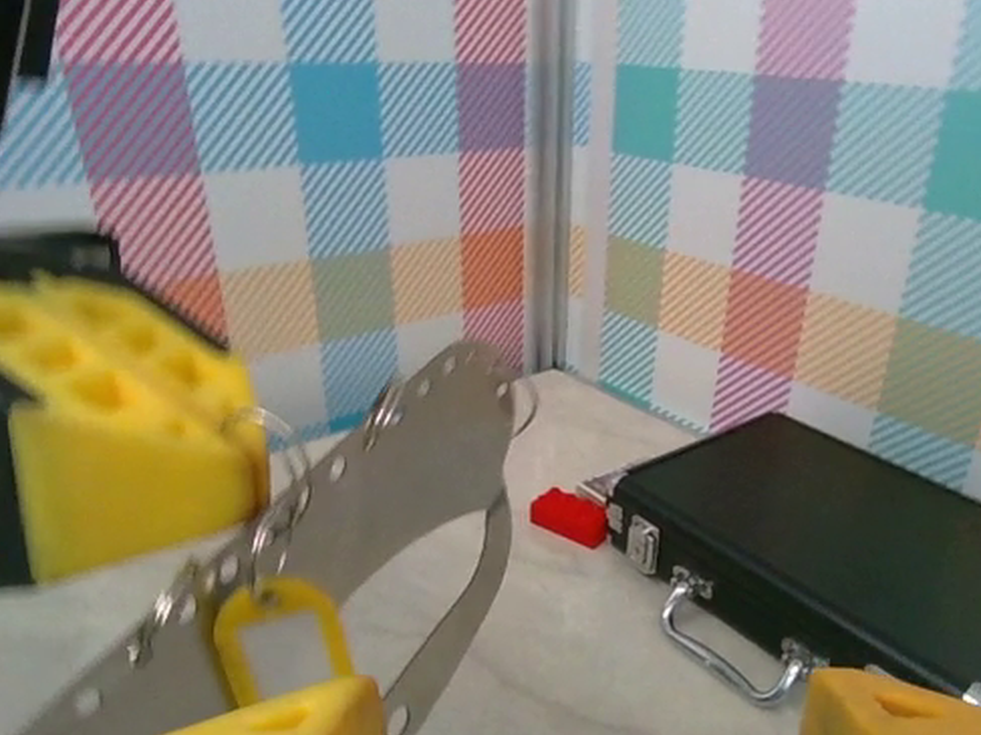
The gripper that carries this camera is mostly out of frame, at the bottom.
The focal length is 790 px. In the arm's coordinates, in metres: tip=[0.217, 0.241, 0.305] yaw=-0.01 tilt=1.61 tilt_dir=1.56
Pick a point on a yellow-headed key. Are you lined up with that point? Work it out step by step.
Yellow-headed key: pixel (274, 591)
Spot straight below the gripper: below the image
Gap right in the image ≈ -0.059 m
Gap up in the image ≈ 0.051 m
Image right, in the arm's axes = (cos(yaw), sin(yaw)) = (cos(-0.01), sin(-0.01)) = (1.000, -0.010)
Image up, in the arm's axes = (-sin(yaw), cos(yaw)) = (0.010, 1.000)
Move = gap right × image right + gap up × image up = -0.059 × (1.000, -0.010) + 0.051 × (0.010, 1.000) = (-0.058, 0.052) m
New position = tip + move = (0.217, 0.241) + (-0.058, 0.052) = (0.159, 0.293) m
Length of the move = √((-0.058)² + 0.052²) = 0.078 m
Lined up (within 0.02 m)? 0.078 ≥ 0.02, so no
